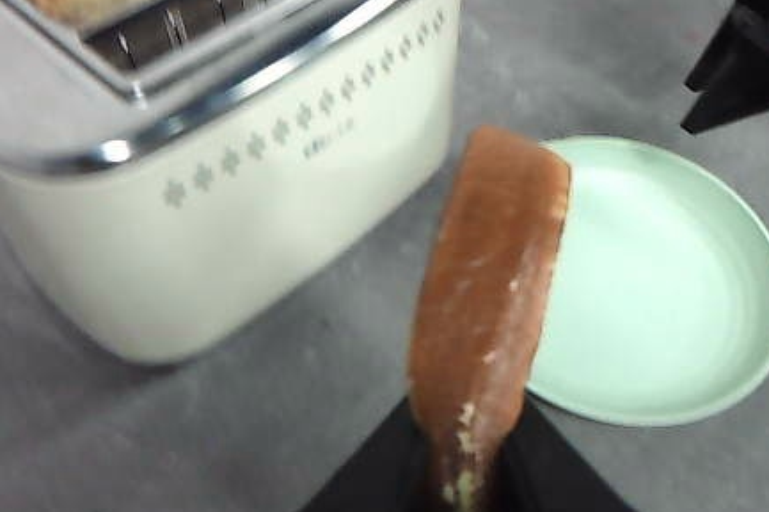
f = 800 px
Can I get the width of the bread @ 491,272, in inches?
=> 0.6 in
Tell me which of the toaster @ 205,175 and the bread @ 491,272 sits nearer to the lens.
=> the bread
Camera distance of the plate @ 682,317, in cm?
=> 48.7 cm
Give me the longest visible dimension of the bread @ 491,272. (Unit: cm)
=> 5.0 cm
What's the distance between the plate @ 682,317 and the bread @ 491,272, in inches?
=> 16.1 in
